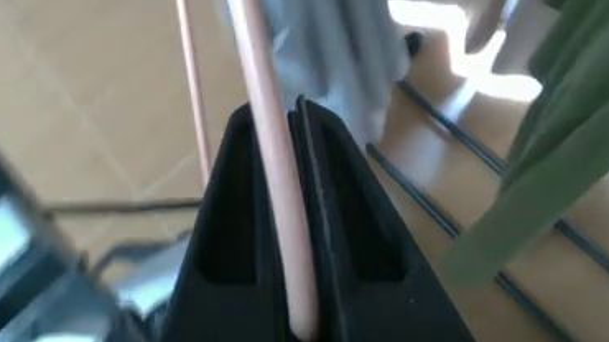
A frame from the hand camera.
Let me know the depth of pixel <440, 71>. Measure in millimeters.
1128 mm
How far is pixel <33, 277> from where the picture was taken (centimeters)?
41.7 cm
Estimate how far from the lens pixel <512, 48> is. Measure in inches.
41.9 in
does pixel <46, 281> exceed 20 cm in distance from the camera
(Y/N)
Y
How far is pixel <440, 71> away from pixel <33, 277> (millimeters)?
914 mm
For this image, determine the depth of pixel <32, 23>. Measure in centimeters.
137.3 cm
